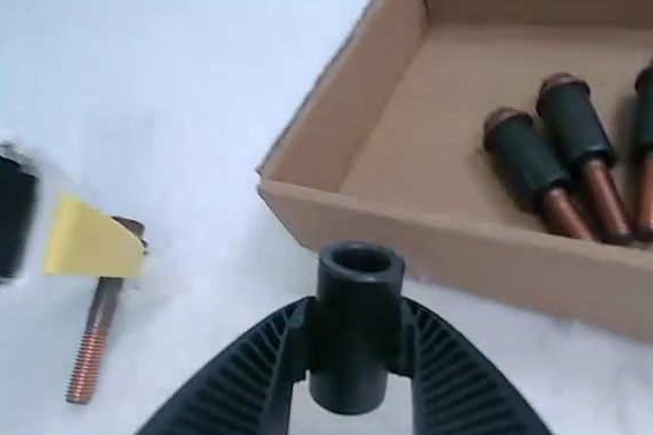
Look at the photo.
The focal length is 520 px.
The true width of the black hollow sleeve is 0.7 inches.
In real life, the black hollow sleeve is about 1.6 inches long.
